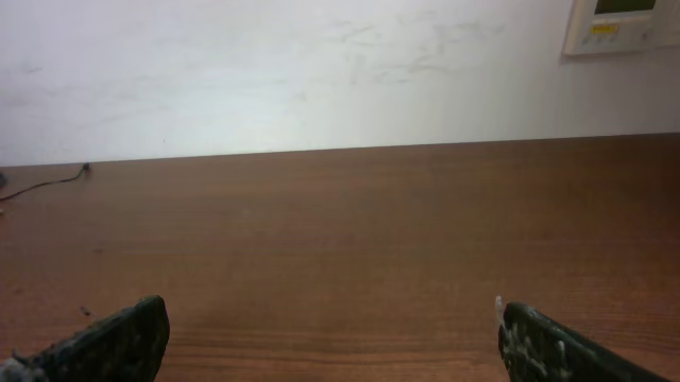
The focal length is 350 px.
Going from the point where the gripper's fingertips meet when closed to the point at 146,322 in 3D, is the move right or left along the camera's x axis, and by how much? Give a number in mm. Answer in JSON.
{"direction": "left", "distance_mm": 47}

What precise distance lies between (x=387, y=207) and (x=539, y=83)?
35.1cm

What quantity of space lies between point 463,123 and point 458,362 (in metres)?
0.439

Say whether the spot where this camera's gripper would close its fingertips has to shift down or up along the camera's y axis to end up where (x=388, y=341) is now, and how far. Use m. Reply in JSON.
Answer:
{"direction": "down", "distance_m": 0.088}

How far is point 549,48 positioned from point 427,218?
0.357 meters

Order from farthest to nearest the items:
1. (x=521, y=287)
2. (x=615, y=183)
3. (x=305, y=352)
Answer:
(x=615, y=183) → (x=521, y=287) → (x=305, y=352)

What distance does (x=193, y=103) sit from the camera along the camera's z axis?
597 mm

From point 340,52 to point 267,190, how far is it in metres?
0.248

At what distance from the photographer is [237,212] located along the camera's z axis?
18.26 inches

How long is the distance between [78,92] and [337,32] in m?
0.461

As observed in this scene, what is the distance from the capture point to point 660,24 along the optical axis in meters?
0.507

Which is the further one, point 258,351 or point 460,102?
point 460,102

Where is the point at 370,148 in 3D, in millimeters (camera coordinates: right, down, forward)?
(60, -76, 626)

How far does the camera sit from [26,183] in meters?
0.593

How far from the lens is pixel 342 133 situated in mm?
615

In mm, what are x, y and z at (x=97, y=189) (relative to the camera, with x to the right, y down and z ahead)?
(-389, -1, 555)

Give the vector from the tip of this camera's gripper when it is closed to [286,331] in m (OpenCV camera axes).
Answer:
(-0.043, 0.086, 0.199)

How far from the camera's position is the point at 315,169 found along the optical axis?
1.843 feet

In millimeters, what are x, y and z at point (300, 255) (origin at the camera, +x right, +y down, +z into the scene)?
(-41, 72, 380)

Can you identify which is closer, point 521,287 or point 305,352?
point 305,352

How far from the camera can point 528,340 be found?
0.081 metres

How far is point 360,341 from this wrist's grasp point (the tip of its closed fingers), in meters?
0.208

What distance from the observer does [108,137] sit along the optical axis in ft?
2.076

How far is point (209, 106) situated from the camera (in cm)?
59.9

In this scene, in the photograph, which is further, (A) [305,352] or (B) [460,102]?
(B) [460,102]

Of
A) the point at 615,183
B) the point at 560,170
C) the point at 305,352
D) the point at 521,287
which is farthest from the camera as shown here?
the point at 560,170

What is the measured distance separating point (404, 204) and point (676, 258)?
0.911 ft
